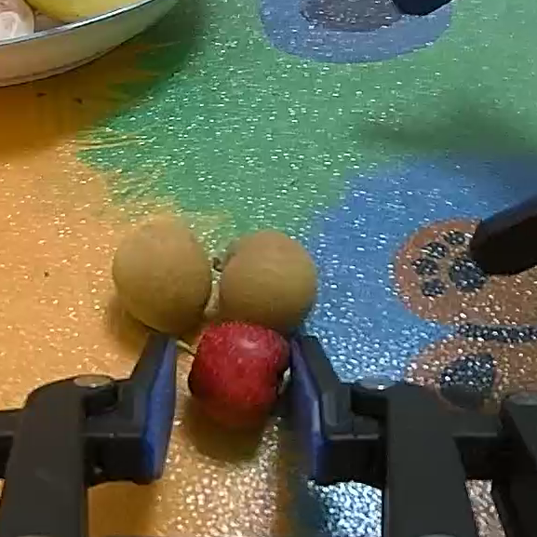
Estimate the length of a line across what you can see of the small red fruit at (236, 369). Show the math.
Physical span ≈ 2.4 cm
Endpoints: (219, 427), (251, 324)
Span in pixels = √((251 - 219)² + (427 - 324)²) = 108 px
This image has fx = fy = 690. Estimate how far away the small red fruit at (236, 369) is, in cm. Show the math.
Depth = focal length × physical span / span in pixels = 690 × 2.4 / 108 = 15.3 cm
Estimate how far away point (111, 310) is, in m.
0.182
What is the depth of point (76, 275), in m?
0.191
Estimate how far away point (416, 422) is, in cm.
9.4
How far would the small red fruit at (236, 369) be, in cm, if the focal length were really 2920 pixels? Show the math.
Depth = focal length × physical span / span in pixels = 2920 × 2.4 / 108 = 64.9 cm
